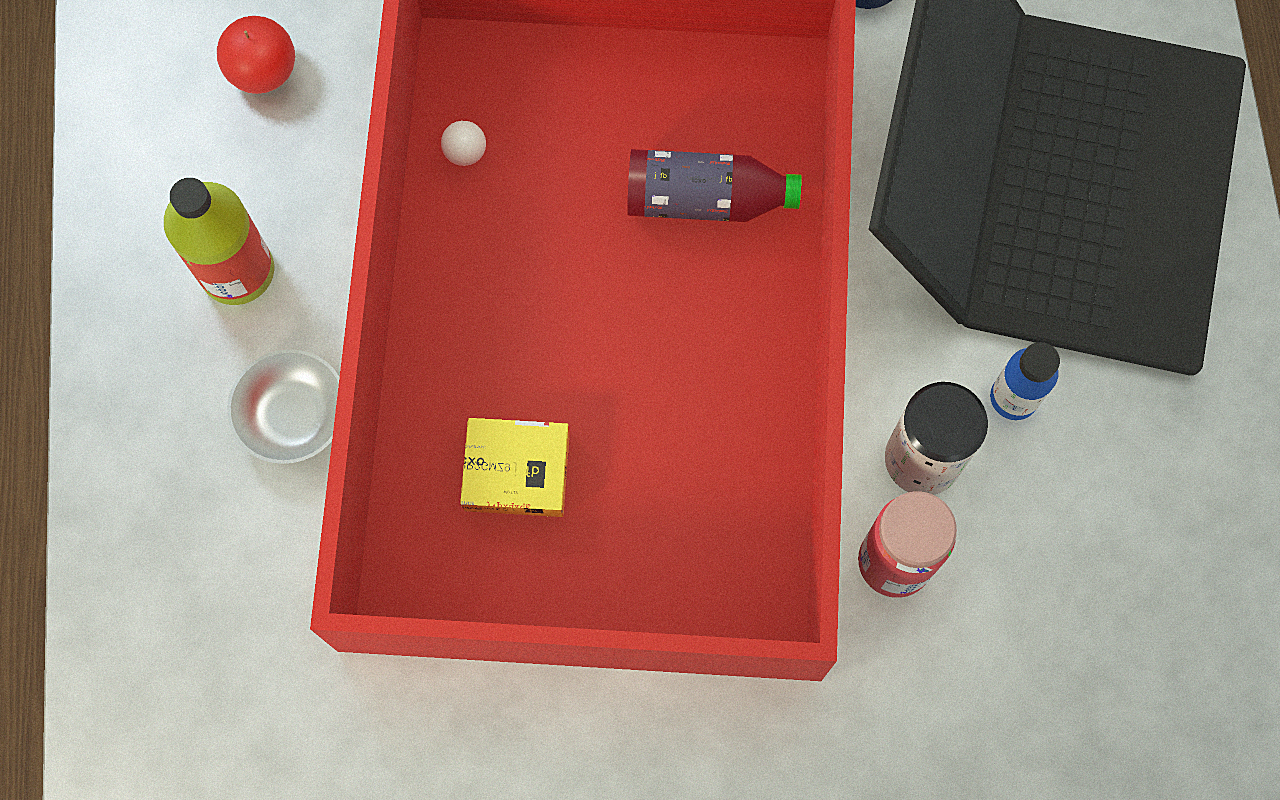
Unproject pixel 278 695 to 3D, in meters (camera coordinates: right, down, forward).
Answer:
(-0.297, 0.243, 1.396)

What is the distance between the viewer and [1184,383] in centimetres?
146.9

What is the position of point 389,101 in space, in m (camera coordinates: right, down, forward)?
(-0.210, -0.250, 1.426)

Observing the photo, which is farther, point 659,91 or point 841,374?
point 659,91

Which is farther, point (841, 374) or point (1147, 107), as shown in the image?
point (1147, 107)

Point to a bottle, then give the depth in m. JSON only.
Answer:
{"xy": [1025, 381], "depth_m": 1.381}

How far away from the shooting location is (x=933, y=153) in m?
1.405

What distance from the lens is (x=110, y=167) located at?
1531 mm

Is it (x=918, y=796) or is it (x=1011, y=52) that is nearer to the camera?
(x=918, y=796)

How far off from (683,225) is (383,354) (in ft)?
0.944

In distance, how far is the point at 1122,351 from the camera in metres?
1.465

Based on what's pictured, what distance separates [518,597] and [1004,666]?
0.406 metres

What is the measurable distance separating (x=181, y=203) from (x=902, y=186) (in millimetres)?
572

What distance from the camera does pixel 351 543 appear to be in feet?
4.494

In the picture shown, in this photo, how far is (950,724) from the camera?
1387 millimetres

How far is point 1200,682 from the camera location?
139.6 cm

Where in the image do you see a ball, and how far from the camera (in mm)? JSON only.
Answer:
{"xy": [463, 143], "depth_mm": 1492}

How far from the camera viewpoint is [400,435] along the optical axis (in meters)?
1.455

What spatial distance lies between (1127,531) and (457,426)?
575 millimetres
